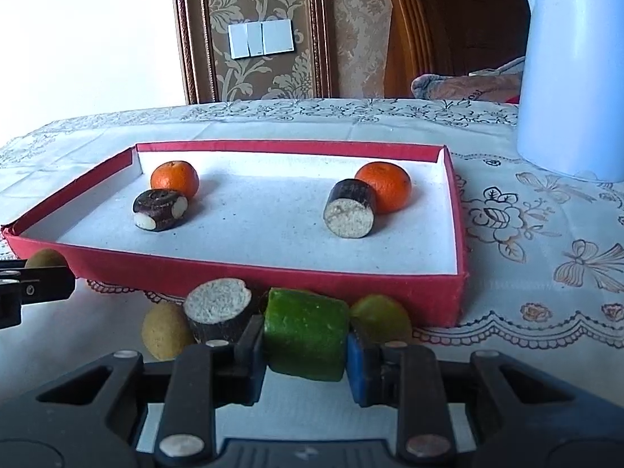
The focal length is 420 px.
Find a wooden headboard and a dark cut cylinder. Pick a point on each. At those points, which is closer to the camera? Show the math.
Wooden headboard: at (460, 20), depth ≈ 123.2 cm
Dark cut cylinder: at (350, 205), depth ≈ 26.9 cm
Compare the depths: 26.9 < 123.2
Closer to the camera: dark cut cylinder
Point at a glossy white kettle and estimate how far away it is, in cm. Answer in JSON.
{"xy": [585, 109], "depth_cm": 33.4}
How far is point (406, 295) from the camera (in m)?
0.196
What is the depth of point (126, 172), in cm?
40.6
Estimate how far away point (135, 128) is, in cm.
62.4
